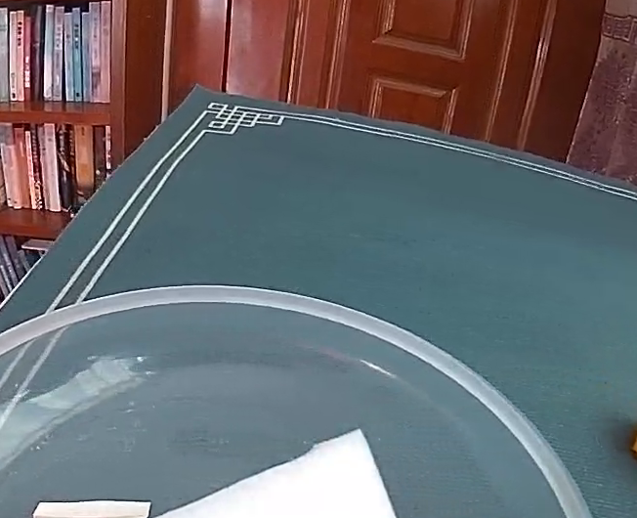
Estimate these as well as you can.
Measured from the camera, the closer of the spot at <237, 397> and the spot at <488, 91> is the spot at <237, 397>.
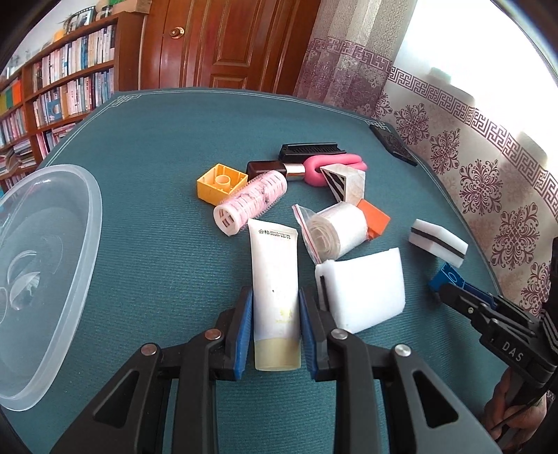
Measured from the camera, the closer of the spot at <211, 141> and the spot at <238, 368> is the spot at <238, 368>.
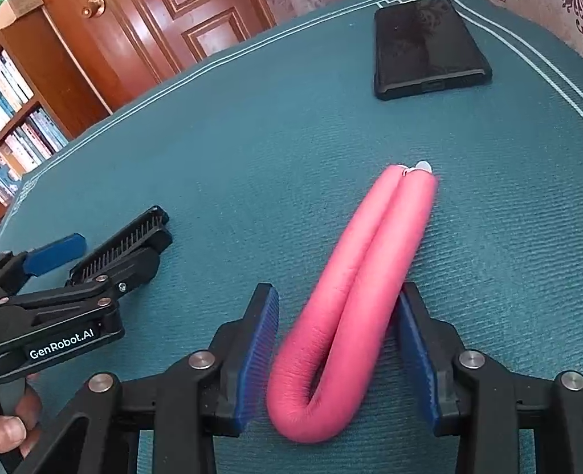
Measured from the camera, the closer of the spot at <140, 6> and the spot at <545, 376> is the spot at <545, 376>.
